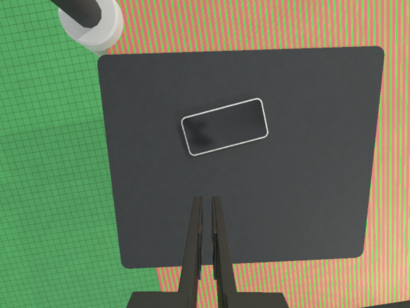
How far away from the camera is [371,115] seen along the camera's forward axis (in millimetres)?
327

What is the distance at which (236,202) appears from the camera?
34.7 centimetres

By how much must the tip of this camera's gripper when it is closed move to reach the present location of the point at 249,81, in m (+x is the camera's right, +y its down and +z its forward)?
(0.075, -0.160, 0.204)

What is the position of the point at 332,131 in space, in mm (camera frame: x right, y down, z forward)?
(231, -41, 330)

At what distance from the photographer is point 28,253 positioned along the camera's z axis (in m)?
1.161

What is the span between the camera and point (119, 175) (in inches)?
13.16

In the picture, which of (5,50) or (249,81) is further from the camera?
(5,50)

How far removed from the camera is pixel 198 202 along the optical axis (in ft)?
0.324

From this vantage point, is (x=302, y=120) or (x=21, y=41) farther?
(x=21, y=41)

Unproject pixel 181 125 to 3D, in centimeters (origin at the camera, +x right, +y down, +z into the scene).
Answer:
(-4.1, -5.2, 32.3)

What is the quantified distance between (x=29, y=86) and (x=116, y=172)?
3.696 feet

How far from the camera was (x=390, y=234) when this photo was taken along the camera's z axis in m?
0.365

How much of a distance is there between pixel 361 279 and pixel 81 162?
4.207ft

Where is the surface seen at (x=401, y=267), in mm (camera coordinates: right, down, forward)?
(406, 234, 377)

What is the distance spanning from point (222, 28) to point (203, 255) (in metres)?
0.415

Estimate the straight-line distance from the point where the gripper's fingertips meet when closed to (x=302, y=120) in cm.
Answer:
29.3

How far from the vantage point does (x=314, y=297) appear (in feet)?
1.261

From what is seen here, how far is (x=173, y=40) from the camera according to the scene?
30.3 centimetres

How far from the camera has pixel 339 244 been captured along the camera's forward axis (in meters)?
0.365

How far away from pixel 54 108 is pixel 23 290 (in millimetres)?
1216

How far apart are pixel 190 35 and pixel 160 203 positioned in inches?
11.76

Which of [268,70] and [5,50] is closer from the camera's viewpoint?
[268,70]

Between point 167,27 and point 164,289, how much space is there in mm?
492

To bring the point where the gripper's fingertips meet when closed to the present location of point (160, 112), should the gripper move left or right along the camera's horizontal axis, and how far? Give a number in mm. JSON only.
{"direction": "left", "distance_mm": 79}
